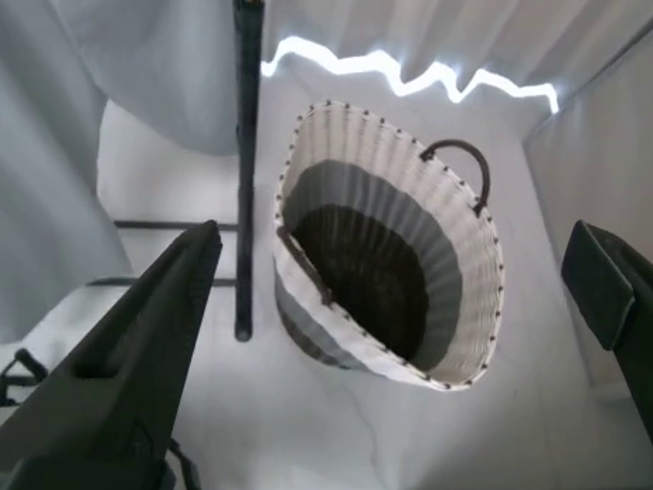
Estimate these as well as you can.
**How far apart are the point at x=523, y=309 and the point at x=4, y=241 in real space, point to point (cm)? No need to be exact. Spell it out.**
one hundred fifteen centimetres

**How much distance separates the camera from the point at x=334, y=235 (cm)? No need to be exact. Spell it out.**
one hundred thirteen centimetres

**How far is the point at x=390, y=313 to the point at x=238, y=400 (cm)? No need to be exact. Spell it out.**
thirty-nine centimetres

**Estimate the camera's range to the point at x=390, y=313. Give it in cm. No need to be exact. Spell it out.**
one hundred nine centimetres

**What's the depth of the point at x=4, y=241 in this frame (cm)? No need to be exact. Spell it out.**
sixty-one centimetres

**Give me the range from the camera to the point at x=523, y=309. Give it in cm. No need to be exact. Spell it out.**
one hundred twenty-three centimetres

